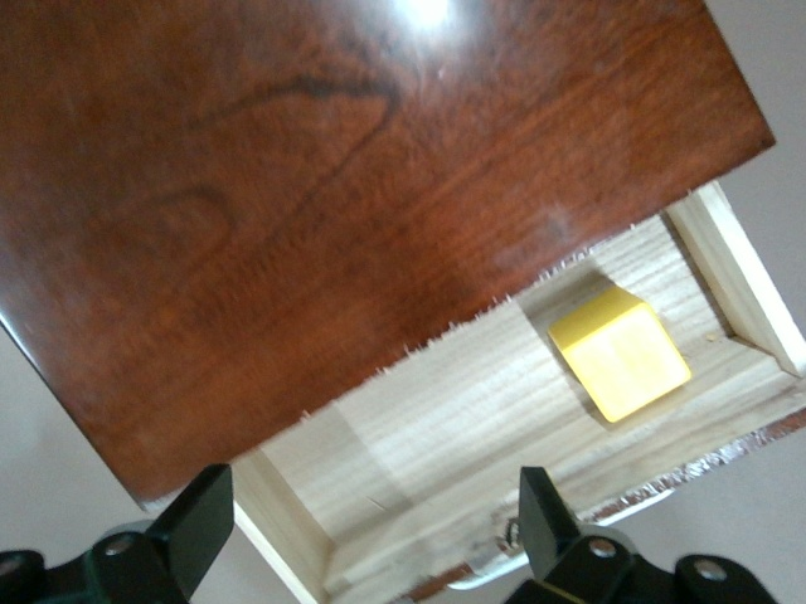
- Estimate the camera's range to the yellow block at x=613, y=342. Reply in plain English.
- The yellow block at x=613, y=342 lies at roughly 25.0cm from the camera.
- The yellow block at x=613, y=342: how far above or below the gripper axis, as the wrist camera sees it? Reply in plain English.
- In the gripper frame, the yellow block at x=613, y=342's up/down displacement from the approach line is 3.6cm up.
- Is the yellow block at x=613, y=342 on the left or right of the gripper as seen in the photo? Reply in plain English.
- The yellow block at x=613, y=342 is positioned to the gripper's right.
